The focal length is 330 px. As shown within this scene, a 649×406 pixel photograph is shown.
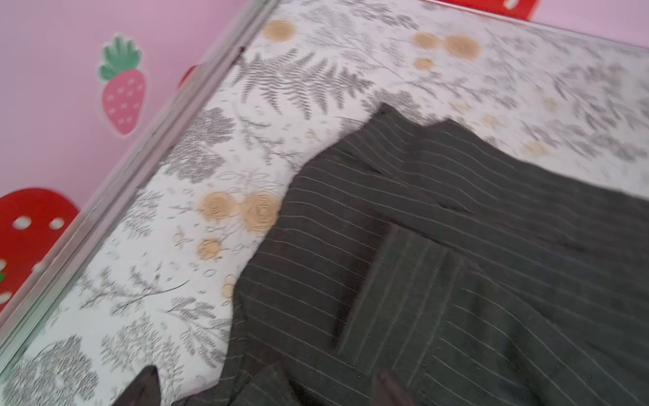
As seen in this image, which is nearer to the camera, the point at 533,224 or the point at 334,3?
the point at 533,224

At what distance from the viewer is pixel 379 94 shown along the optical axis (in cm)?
36.3

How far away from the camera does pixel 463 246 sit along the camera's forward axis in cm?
27.5

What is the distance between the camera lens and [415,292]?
253mm

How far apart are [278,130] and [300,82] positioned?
0.07 m

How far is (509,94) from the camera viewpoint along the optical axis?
0.38m

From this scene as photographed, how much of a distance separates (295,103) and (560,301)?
0.27 metres

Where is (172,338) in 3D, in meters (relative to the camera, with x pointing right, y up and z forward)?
(-0.115, -0.095, 0.231)

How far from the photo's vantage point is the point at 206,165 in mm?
301

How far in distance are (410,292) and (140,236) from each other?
0.733ft

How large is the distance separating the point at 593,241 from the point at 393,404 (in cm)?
30.0

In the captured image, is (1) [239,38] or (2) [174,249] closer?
(2) [174,249]

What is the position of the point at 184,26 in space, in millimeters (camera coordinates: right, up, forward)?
(-160, 188, 347)

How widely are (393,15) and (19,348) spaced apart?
1.632ft

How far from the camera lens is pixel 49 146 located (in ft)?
0.80

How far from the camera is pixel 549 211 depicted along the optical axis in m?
0.32

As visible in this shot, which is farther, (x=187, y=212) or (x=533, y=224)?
(x=533, y=224)

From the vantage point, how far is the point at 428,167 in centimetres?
31.8

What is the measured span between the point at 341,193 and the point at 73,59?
254 mm

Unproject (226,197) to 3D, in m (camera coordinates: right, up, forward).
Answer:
(-0.091, 0.004, 0.288)

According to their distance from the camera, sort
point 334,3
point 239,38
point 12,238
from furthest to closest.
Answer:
point 334,3
point 239,38
point 12,238

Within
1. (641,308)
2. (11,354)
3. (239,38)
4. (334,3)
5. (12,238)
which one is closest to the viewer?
(11,354)

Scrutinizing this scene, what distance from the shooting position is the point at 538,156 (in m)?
0.34
